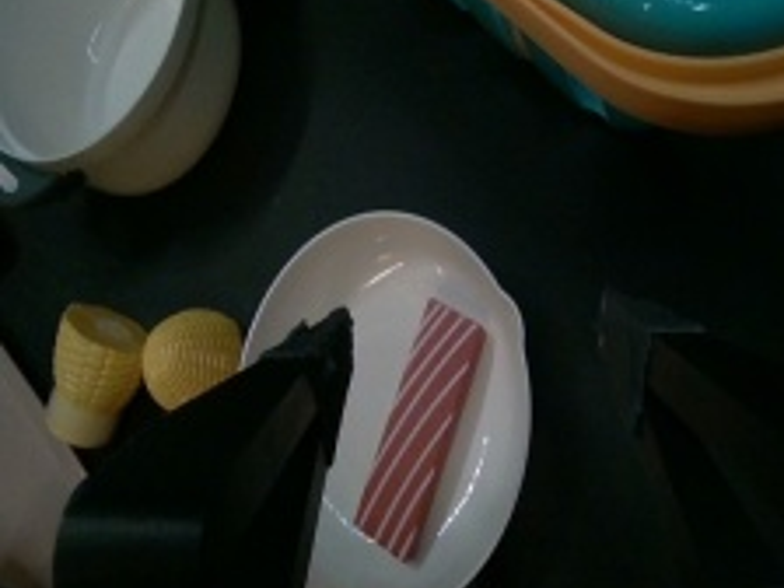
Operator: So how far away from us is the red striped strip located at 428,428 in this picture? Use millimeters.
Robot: Roughly 194 millimeters
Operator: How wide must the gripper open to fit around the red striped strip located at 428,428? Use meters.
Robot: Roughly 0.022 meters
